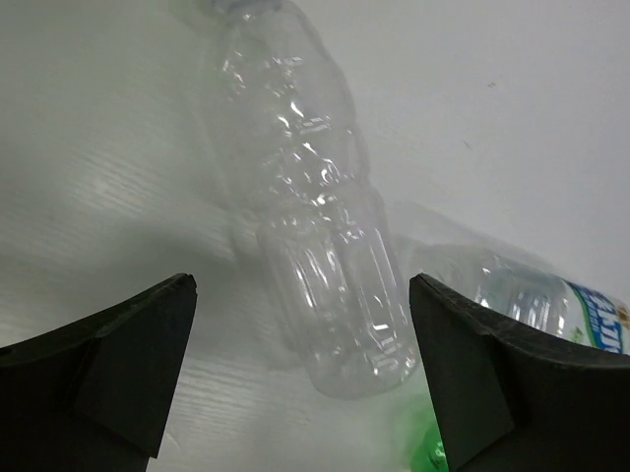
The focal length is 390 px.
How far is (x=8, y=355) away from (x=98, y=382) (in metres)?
0.02

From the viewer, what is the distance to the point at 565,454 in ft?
0.20

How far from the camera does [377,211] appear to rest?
0.24 metres

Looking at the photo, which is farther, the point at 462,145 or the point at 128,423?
the point at 462,145

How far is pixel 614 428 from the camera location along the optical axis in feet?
0.17

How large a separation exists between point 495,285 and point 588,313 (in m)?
0.08

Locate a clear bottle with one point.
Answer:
(315, 236)

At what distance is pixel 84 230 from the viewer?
173 millimetres

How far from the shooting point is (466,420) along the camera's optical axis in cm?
9.6

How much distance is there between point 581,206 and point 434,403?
28.6cm

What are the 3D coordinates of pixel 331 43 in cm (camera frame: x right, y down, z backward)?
(0.8, -11.5, -22.3)

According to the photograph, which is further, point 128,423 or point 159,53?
point 159,53

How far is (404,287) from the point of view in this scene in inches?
9.76

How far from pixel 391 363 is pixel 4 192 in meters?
0.22

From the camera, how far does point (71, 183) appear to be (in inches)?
6.70

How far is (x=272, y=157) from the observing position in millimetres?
209

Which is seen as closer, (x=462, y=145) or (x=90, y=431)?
(x=90, y=431)

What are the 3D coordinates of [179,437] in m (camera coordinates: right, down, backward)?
(-0.069, 0.098, -0.192)
